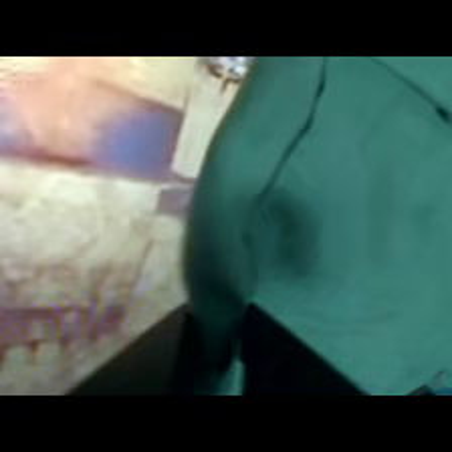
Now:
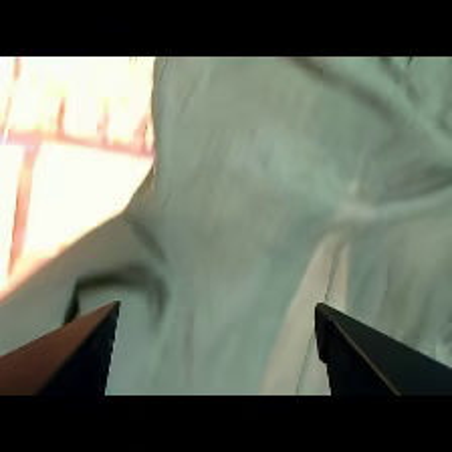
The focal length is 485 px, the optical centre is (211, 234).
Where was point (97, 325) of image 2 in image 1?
on the gripper
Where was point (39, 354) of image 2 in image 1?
on the gripper
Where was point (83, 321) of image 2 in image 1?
on the gripper
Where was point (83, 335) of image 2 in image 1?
on the gripper
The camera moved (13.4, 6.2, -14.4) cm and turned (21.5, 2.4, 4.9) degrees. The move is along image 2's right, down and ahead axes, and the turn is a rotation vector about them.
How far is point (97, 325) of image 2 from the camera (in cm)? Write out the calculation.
Same point in image 1: it moves with the camera, so can't triangulate
Depth by eye ≈ 15.0 cm
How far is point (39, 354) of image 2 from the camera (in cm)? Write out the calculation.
Same point in image 1: it moves with the camera, so can't triangulate
Depth by eye ≈ 12.3 cm
